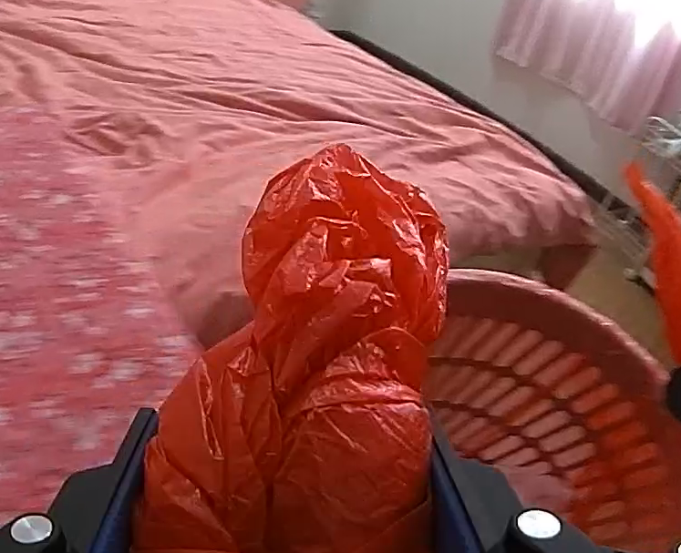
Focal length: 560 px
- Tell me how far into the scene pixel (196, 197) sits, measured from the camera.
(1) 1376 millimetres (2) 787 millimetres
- 2
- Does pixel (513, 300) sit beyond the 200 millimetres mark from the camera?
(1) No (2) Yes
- 2
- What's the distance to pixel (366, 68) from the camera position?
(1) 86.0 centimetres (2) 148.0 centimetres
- 2
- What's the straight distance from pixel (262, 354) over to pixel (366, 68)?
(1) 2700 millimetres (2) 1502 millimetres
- 2
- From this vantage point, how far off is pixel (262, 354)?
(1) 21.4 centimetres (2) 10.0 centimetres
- 2
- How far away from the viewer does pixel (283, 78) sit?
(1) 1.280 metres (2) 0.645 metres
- 1
